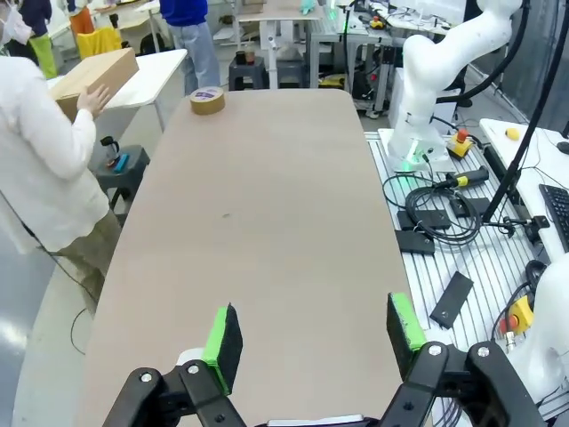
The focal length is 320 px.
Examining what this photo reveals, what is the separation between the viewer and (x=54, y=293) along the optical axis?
1.504 metres

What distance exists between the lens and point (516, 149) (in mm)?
969

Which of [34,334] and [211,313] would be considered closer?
[211,313]

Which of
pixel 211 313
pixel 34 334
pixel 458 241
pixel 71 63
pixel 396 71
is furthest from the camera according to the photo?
pixel 71 63

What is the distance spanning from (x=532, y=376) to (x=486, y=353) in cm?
44.9

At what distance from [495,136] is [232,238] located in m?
1.050

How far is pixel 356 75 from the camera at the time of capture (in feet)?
7.629

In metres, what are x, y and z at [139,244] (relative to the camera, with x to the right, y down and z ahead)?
(-0.306, 0.060, 0.646)

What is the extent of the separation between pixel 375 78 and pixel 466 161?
1.525 meters

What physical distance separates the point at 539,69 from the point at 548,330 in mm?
3657

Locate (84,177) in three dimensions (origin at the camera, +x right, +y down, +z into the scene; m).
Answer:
(-0.532, -0.104, 0.752)

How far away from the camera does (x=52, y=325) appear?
54.01 inches

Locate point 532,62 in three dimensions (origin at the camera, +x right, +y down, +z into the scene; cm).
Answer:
(277.5, -169.9, 247.8)

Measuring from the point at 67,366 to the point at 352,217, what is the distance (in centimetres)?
153.1

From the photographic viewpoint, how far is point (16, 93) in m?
0.474

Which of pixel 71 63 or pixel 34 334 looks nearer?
pixel 34 334

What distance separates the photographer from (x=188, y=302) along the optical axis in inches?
21.97

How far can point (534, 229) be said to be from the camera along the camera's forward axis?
0.749 meters

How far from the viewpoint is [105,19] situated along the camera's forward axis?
3.192 m

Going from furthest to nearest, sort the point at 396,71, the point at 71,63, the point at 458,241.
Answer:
the point at 71,63, the point at 396,71, the point at 458,241

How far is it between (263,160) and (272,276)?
0.335 m

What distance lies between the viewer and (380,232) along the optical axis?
64.9cm
